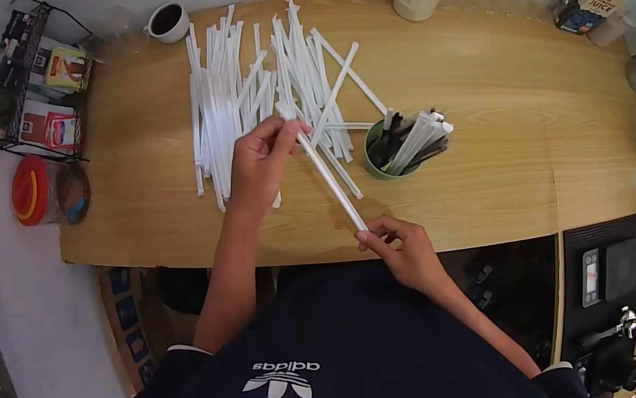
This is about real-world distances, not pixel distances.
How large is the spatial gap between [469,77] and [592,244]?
0.446m

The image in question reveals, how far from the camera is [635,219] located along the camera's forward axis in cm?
48.5

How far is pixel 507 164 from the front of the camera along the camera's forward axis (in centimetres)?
54.2

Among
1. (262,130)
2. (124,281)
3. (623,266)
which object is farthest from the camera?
(124,281)

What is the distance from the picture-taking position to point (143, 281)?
876mm

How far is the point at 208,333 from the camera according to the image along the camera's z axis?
0.371 m

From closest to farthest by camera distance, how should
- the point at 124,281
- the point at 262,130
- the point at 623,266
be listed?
1. the point at 262,130
2. the point at 623,266
3. the point at 124,281

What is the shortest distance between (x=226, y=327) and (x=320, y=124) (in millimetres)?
364

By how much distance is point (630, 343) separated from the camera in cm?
45.3

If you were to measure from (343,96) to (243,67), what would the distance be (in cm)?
20.8

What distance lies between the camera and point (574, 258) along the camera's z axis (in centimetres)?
49.6

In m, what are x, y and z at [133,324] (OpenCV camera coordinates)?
(-0.568, 0.373, 0.798)

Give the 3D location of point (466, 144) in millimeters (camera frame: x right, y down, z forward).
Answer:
(281, -104, 557)

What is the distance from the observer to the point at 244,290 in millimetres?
389

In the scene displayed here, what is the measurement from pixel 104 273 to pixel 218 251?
57.6cm

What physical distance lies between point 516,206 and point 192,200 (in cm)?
62.4

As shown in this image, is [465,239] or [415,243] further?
[465,239]

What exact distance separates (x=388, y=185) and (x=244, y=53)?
1.262 feet

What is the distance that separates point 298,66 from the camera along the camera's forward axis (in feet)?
1.851

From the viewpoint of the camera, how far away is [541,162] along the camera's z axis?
526mm

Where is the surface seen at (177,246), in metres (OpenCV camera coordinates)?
(-0.282, 0.095, 0.591)
